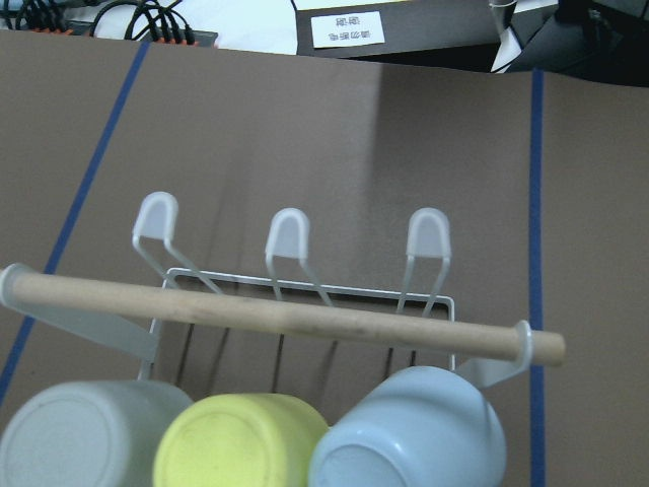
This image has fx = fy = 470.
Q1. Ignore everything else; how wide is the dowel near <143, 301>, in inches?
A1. The dowel near <143, 301> has a width of 0.5 inches.

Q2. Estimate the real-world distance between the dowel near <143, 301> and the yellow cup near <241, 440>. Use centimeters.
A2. The real-world distance between the dowel near <143, 301> and the yellow cup near <241, 440> is approximately 7.1 centimeters.

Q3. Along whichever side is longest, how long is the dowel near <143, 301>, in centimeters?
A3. The span of the dowel near <143, 301> along its longest direction is 21.5 centimeters.

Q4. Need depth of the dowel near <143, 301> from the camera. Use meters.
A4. Looking through the camera, the dowel near <143, 301> is about 0.199 meters away.

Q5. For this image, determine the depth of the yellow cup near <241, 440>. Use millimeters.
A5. Along the camera's viewing axis, the yellow cup near <241, 440> is 188 millimeters out.

